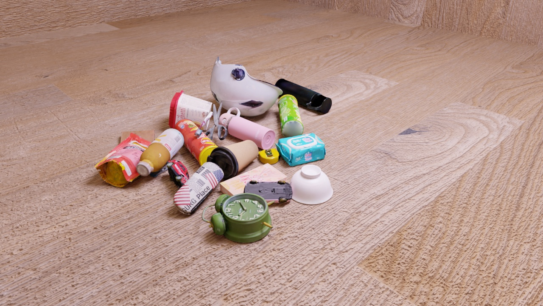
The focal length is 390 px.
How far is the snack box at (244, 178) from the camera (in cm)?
100.3
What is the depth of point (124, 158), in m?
1.046
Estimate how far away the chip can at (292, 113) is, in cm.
129.8
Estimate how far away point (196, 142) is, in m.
1.109
